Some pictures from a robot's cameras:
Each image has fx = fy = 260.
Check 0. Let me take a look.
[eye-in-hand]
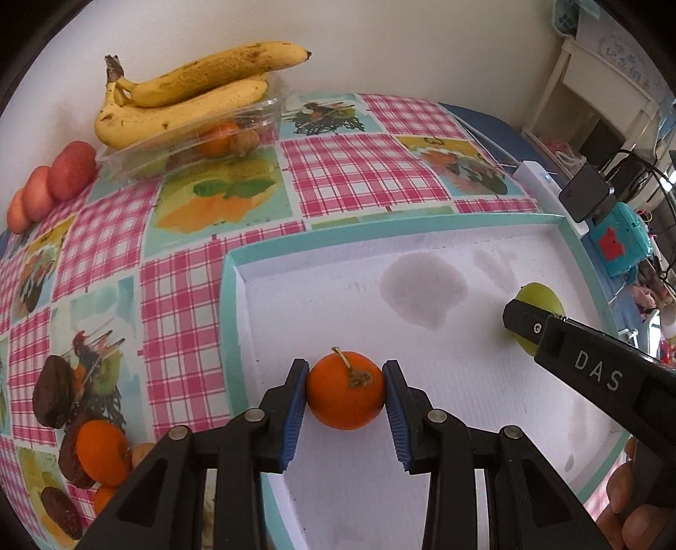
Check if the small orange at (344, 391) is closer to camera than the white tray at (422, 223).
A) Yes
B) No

A)

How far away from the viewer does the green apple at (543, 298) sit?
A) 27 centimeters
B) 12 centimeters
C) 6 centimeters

B)

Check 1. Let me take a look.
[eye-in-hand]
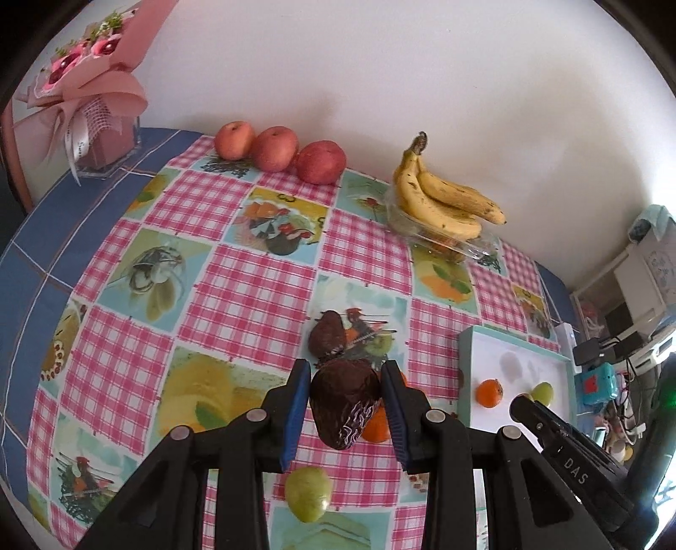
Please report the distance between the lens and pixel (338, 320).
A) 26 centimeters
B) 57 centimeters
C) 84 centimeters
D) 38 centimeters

A)

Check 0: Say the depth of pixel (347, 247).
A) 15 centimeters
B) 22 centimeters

A)

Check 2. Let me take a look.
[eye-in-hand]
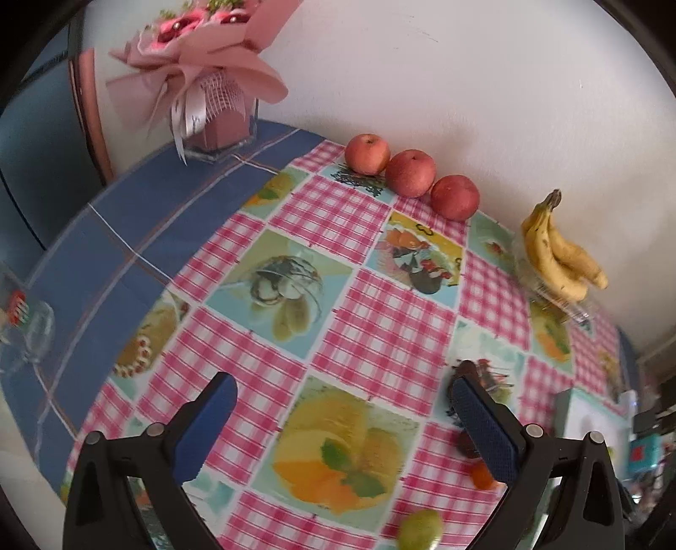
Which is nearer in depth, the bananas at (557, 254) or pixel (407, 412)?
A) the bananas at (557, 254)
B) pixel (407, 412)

B)

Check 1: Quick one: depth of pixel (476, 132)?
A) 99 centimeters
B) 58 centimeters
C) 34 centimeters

C)

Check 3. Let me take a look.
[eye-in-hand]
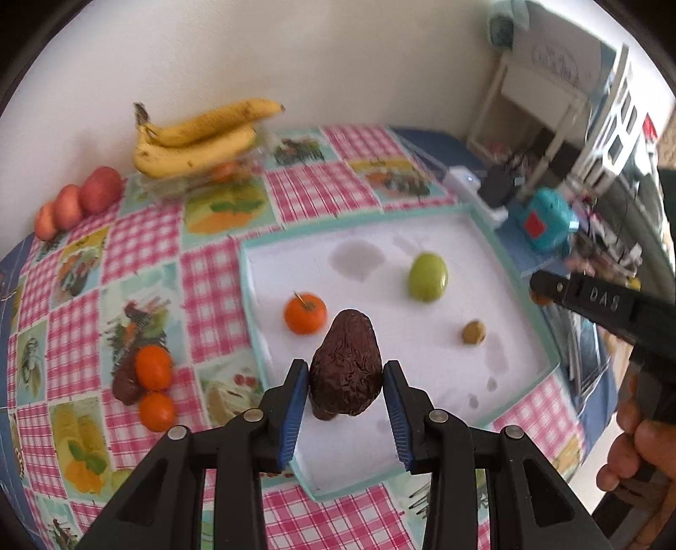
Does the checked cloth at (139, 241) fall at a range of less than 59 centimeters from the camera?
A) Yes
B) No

A)

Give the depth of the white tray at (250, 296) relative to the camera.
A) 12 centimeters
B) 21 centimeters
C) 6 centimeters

B)

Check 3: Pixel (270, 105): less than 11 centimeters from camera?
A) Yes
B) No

B)

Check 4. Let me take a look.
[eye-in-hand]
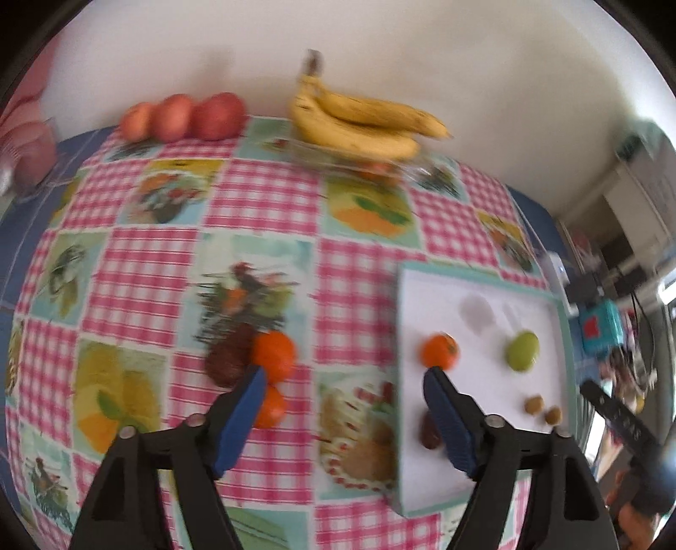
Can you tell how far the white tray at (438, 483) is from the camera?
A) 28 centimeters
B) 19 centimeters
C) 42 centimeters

B)

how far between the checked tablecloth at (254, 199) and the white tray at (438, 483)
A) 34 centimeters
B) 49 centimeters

A)

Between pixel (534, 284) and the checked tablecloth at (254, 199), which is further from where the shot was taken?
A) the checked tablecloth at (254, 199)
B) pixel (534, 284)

B)

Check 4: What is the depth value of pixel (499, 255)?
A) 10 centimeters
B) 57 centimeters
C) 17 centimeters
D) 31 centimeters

D)

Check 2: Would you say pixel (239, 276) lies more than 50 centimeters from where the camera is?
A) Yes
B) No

B)

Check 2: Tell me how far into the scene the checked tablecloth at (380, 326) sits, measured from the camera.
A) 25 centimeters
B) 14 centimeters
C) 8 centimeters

A)

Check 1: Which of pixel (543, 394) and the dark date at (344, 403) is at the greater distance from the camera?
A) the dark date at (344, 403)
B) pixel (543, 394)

B)

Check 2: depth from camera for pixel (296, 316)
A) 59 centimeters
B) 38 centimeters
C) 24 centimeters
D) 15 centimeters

C)

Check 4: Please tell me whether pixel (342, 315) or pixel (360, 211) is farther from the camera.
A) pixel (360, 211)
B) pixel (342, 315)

A)

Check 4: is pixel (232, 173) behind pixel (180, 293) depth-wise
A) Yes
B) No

A)

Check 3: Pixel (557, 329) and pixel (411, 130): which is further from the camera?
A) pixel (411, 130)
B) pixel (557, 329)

A)

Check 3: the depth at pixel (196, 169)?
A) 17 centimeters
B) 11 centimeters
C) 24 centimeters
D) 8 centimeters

C)

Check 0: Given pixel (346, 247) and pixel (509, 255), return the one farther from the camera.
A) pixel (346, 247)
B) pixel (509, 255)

B)

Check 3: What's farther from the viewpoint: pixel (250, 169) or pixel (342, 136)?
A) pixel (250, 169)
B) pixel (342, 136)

B)

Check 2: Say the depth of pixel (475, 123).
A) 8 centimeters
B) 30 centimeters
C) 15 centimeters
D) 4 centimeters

B)

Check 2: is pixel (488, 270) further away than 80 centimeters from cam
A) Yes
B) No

B)

